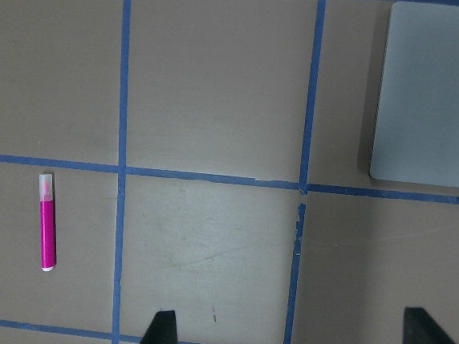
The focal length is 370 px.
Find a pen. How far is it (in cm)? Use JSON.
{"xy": [48, 222], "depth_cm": 50.2}
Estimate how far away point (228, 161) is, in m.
0.486
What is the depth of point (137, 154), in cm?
49.0
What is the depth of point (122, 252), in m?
0.510
